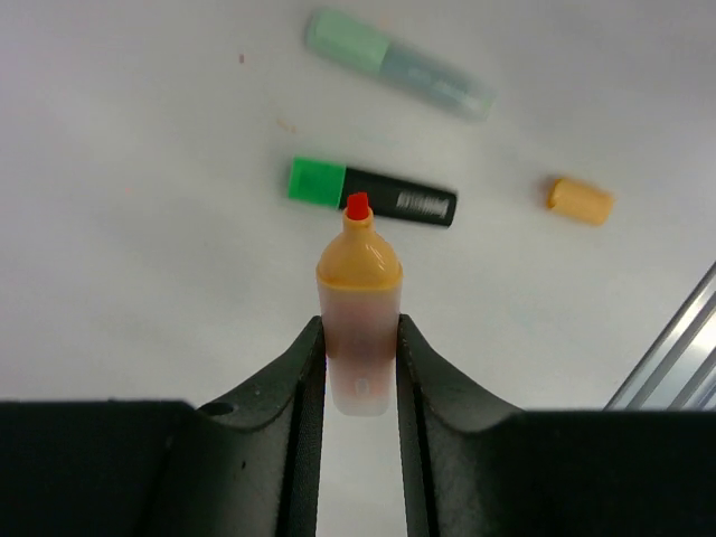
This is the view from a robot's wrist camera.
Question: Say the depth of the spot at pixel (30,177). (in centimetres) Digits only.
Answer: 25.9

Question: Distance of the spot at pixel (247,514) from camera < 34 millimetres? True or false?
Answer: false

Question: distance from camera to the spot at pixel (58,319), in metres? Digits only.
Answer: 0.276

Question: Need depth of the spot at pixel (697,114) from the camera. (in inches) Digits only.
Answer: 11.5

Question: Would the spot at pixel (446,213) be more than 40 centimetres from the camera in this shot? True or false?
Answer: false

